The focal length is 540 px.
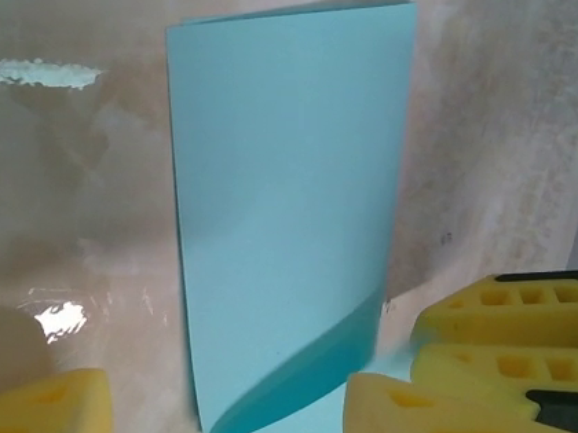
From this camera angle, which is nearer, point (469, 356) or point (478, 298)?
point (469, 356)

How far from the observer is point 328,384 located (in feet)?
0.625

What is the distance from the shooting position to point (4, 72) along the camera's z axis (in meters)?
0.071

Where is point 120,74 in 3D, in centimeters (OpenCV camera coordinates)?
(-2.8, -2.4, 8.7)

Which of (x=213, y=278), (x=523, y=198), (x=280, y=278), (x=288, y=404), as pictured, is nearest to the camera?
(x=213, y=278)

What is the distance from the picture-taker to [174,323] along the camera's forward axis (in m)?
0.116

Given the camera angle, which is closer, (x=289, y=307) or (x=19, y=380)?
(x=19, y=380)

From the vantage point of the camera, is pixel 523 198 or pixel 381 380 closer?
pixel 381 380

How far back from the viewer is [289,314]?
15.6cm

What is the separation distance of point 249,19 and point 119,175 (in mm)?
43

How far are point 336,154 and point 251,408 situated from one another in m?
0.075

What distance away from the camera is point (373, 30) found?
151 millimetres

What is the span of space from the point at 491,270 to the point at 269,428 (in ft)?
0.737

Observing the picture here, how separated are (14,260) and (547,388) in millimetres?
128

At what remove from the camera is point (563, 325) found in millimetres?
174

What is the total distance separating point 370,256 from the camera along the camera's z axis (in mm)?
191

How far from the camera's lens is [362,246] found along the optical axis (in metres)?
0.183

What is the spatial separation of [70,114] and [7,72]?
1.2cm

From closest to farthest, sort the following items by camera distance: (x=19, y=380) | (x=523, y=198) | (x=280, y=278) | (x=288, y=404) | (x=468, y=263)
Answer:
(x=19, y=380) → (x=280, y=278) → (x=288, y=404) → (x=468, y=263) → (x=523, y=198)

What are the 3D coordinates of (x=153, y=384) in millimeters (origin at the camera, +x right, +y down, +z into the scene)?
(-29, 36, 116)

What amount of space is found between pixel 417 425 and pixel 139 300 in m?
0.057

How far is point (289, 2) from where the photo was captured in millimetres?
118

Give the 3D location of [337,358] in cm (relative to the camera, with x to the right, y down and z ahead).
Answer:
(1.6, 4.9, 19.1)
